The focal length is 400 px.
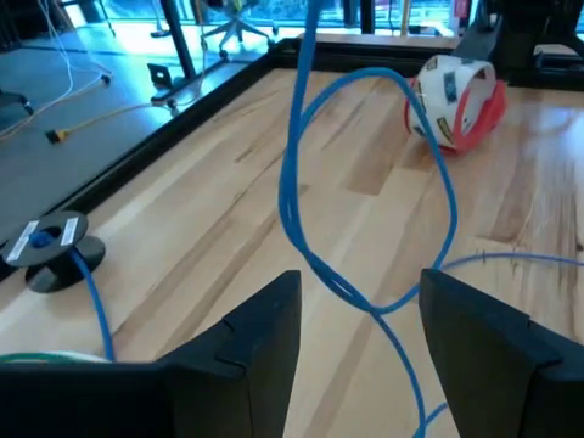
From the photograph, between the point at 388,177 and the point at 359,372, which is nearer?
the point at 359,372

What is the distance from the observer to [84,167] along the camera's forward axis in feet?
7.279

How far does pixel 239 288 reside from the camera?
0.312 meters

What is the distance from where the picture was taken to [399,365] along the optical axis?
244 mm

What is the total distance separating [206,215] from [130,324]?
0.412ft

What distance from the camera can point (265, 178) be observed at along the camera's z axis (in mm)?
422

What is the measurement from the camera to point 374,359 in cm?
25.0

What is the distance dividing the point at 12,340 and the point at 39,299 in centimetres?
3.8

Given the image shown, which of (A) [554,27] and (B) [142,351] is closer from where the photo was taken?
(B) [142,351]

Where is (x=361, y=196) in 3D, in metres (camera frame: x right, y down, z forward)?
(0.068, -0.022, 0.376)

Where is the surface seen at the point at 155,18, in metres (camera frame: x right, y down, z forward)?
(-1.276, -1.874, 3.754)

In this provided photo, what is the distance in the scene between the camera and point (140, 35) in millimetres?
3800

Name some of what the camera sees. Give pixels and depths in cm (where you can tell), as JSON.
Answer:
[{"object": "small black round puck", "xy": [52, 248], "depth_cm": 32.9}, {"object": "cord", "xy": [290, 189]}]

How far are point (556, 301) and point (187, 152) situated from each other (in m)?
0.408

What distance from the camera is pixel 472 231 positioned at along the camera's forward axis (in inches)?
12.60

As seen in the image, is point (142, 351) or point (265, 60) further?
point (265, 60)

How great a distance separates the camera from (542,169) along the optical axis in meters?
0.366

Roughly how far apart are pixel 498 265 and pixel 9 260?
0.384 metres
